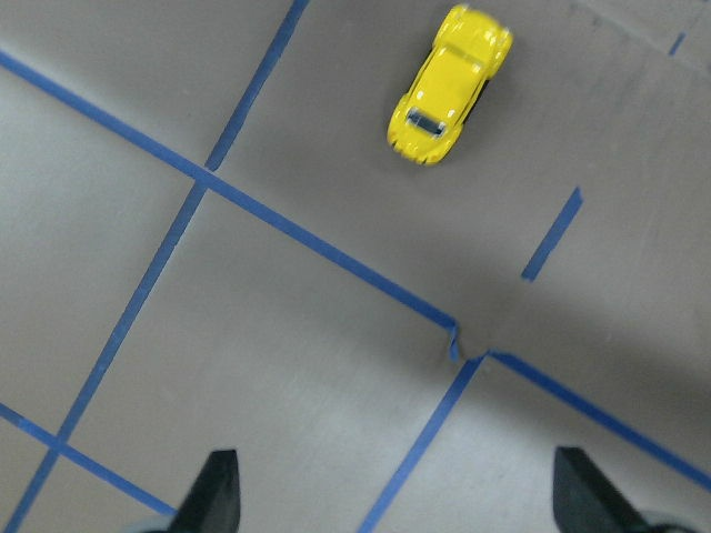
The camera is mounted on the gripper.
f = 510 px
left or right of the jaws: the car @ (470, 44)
right
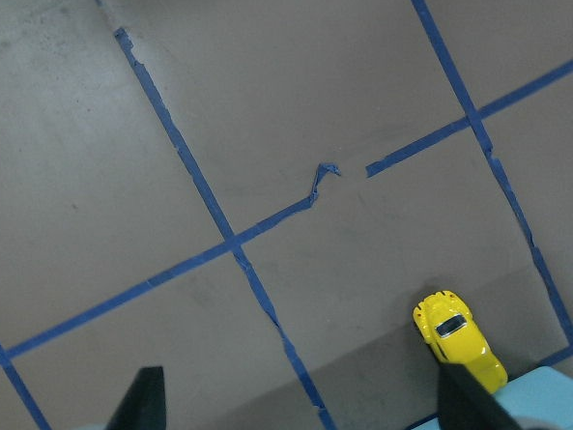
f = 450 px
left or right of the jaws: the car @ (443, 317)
right
